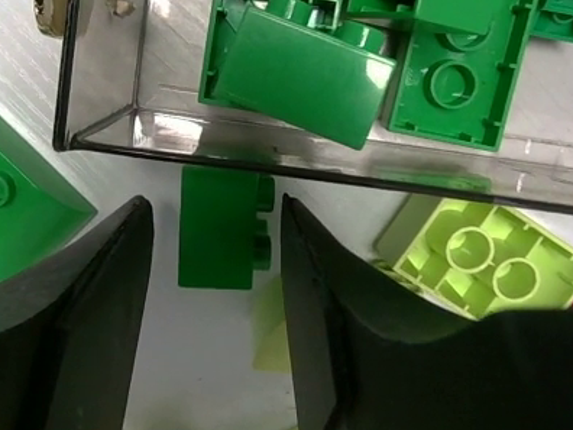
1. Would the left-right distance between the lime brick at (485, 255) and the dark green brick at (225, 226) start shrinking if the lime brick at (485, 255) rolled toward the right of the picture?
No
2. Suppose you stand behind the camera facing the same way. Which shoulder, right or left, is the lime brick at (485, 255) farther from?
Left
